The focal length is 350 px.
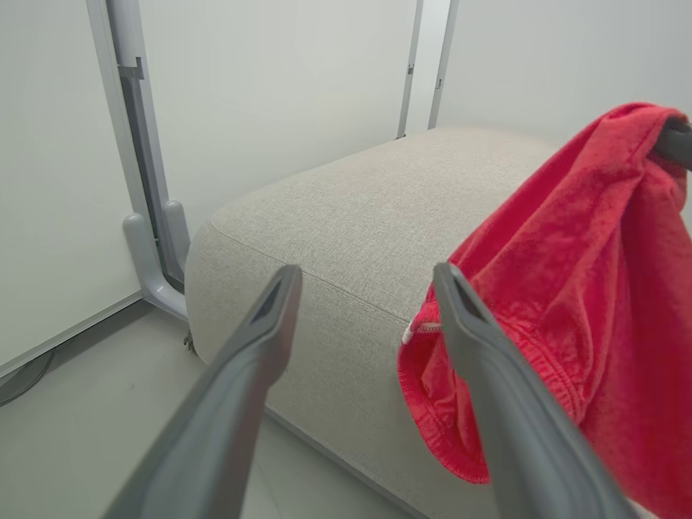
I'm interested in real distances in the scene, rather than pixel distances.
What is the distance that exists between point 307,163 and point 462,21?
80.6 centimetres

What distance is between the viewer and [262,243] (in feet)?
1.40

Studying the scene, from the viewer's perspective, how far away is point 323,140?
42.70 inches

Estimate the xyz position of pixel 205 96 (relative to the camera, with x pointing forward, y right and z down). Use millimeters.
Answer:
(706, -276, -324)

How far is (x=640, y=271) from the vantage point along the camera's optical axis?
0.14 meters

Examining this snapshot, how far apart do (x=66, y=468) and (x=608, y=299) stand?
2.322 ft

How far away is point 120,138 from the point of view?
23.94 inches

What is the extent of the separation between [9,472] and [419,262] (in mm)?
654

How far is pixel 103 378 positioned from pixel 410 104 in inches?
54.85

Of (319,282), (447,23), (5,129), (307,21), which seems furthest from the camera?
(447,23)

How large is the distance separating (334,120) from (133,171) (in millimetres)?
621

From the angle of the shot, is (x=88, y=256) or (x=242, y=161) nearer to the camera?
(x=88, y=256)

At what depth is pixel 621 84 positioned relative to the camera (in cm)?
96.8

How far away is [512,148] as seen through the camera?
0.76 metres

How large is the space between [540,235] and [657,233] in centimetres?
4.6

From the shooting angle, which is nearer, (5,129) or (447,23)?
(5,129)

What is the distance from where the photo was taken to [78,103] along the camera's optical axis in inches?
21.27

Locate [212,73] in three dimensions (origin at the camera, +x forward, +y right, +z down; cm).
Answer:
(69.7, -26.2, -36.7)

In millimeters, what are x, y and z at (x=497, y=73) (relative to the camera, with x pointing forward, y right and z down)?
(1197, 548, -675)

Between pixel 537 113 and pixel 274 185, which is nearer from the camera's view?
pixel 274 185

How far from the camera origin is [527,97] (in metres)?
1.16

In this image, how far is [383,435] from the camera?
1.199 feet

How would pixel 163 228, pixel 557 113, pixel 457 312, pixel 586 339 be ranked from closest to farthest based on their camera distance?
pixel 457 312
pixel 586 339
pixel 163 228
pixel 557 113
